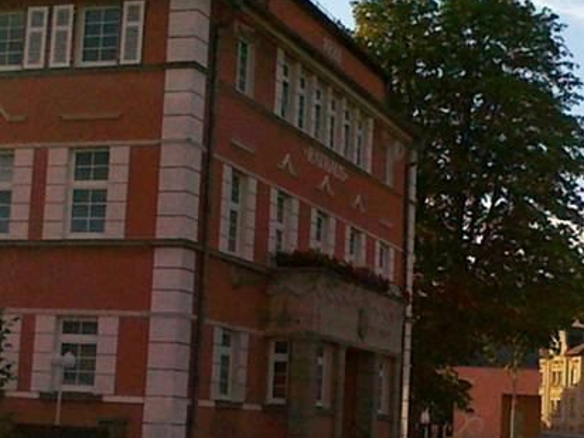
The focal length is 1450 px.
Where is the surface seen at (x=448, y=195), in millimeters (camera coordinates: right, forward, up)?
(5240, 48198, 779)

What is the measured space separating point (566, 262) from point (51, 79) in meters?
22.9

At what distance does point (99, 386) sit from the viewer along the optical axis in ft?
92.0

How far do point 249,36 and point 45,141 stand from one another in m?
5.18

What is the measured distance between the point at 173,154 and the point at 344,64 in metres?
11.7

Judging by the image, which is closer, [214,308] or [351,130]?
[214,308]

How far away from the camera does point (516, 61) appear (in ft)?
158

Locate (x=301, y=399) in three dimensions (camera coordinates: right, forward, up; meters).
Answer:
(0.22, 31.85, -3.98)

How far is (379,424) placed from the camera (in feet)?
131

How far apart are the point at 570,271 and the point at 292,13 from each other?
17199mm

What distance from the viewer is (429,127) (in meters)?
47.8

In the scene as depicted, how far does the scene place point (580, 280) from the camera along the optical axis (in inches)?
1865

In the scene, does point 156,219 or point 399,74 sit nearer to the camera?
point 156,219

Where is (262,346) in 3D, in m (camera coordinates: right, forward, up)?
(-0.66, 32.30, -2.86)

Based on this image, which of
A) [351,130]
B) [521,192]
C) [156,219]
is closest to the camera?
[156,219]

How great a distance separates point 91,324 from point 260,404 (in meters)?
5.30

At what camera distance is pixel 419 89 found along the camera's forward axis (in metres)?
47.9

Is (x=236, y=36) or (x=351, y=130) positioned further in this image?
(x=351, y=130)

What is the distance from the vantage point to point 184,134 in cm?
2830

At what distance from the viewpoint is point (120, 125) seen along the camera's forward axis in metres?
28.8

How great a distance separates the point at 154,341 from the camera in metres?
27.8

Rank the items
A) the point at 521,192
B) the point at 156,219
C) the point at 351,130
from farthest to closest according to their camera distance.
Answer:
1. the point at 521,192
2. the point at 351,130
3. the point at 156,219

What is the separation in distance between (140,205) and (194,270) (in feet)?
5.43
